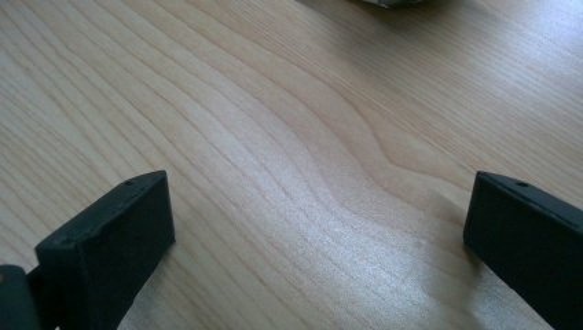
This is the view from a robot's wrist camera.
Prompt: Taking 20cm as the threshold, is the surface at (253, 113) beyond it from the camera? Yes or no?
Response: No.

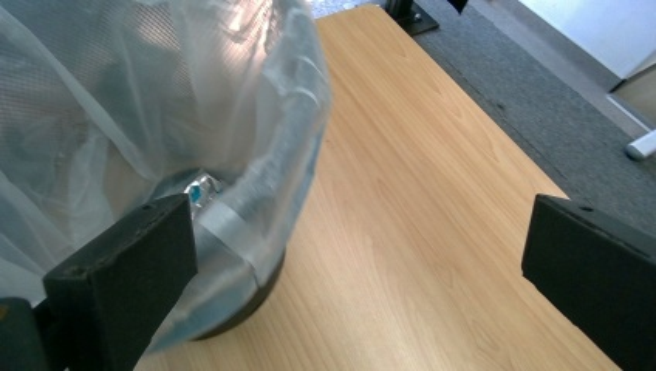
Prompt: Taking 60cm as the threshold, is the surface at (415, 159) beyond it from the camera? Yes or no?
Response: No.

